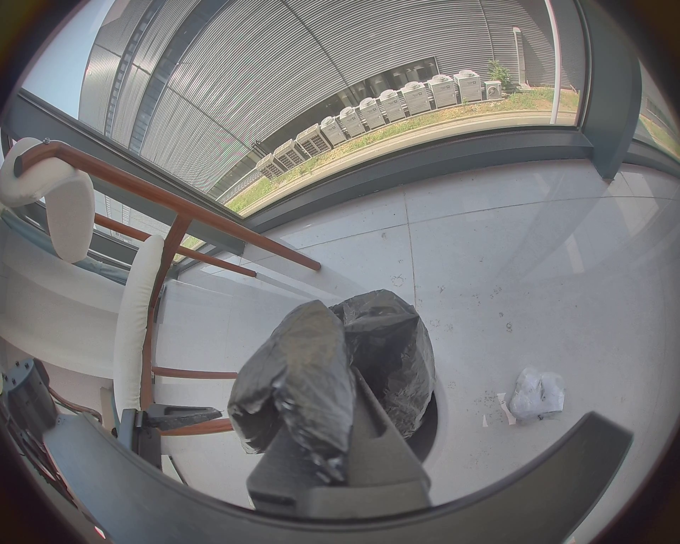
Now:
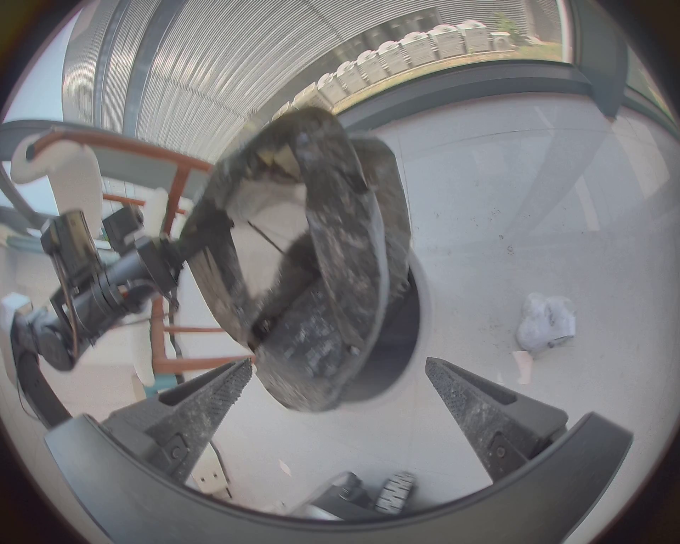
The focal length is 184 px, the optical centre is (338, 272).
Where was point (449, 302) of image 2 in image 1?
[449, 376]
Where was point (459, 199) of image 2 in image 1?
[463, 275]
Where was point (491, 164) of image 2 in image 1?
[495, 239]
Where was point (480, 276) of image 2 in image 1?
[479, 352]
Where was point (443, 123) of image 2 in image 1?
[450, 193]
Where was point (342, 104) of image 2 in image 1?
[352, 161]
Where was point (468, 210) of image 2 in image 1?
[471, 287]
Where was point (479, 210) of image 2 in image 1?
[481, 286]
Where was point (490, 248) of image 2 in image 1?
[490, 325]
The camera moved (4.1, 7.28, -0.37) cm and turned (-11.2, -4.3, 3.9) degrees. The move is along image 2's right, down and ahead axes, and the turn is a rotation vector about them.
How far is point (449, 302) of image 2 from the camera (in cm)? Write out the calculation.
Same point in image 1: (449, 376)
Lens distortion: too large to triangulate
Depth ≈ 32.9 cm
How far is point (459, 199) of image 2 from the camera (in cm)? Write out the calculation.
Same point in image 1: (463, 275)
Lens distortion: too large to triangulate
Depth ≈ 33.1 cm
